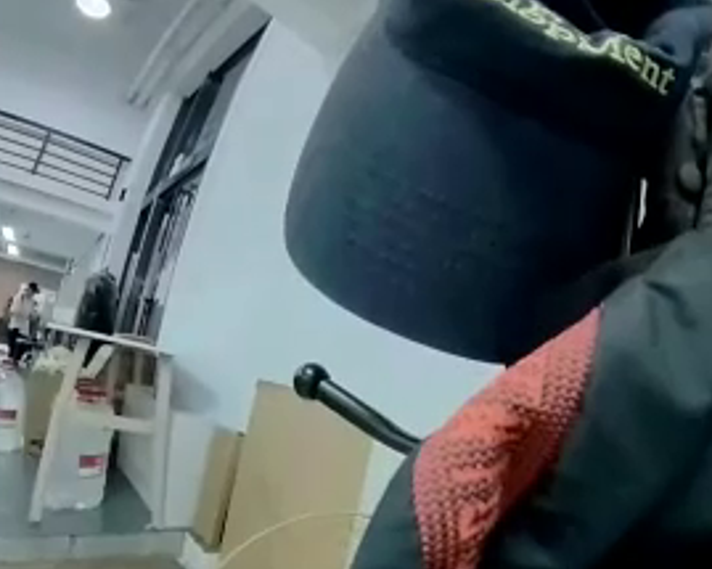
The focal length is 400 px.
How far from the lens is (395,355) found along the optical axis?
1.077 metres

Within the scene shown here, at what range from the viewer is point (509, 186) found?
112 mm

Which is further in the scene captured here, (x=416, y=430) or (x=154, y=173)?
(x=154, y=173)

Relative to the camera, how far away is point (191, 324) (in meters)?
2.113

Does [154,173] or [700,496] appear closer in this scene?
[700,496]

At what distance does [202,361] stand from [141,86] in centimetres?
529.2

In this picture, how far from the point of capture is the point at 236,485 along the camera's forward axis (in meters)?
1.358

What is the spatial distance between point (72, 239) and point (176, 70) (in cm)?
261.6

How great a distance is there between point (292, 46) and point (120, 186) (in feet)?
14.073

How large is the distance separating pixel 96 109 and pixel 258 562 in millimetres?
6578

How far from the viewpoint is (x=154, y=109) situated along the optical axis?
5.720 metres

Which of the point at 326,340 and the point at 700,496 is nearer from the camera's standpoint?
the point at 700,496

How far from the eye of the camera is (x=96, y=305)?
414.6 centimetres

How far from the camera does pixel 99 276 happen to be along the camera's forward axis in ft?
14.112

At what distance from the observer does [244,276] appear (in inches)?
72.72

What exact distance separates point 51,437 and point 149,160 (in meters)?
4.716

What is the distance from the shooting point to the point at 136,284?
172.29 inches

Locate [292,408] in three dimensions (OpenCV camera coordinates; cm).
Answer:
(-22.0, 40.3, 129.0)

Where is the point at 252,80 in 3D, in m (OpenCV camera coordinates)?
(-0.697, -1.379, 2.720)

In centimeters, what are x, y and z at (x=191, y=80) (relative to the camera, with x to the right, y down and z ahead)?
(-213.1, -271.5, 520.1)

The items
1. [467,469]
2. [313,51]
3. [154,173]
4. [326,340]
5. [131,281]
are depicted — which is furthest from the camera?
[154,173]

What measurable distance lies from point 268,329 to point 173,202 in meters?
3.367

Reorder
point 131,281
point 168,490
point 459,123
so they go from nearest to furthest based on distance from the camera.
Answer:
point 459,123 < point 168,490 < point 131,281
